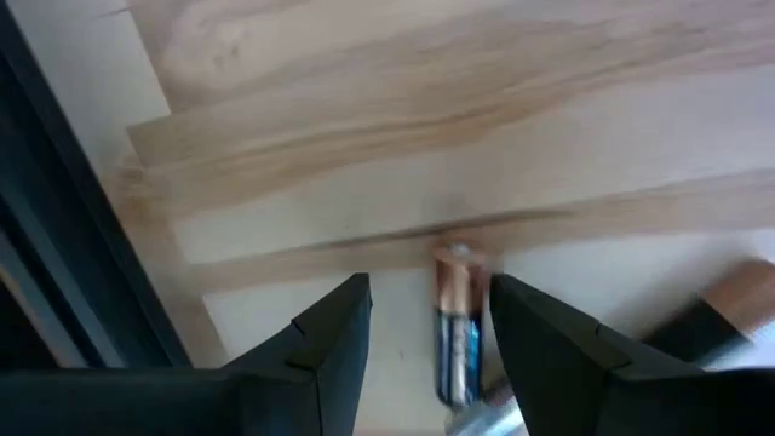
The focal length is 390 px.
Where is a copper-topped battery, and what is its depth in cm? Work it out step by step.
Pixel: (461, 259)
Endpoints: (460, 241), (462, 313)
Size in the image = √((462 − 460)² + (313 − 241)²) = 72 px
Real size ≈ 2.1 cm
Depth = focal length × real size ÷ size in the image = 390 × 2.1 ÷ 72 = 11.4 cm
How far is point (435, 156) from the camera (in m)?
0.103
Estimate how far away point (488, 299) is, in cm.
10.9
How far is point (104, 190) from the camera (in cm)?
12.7
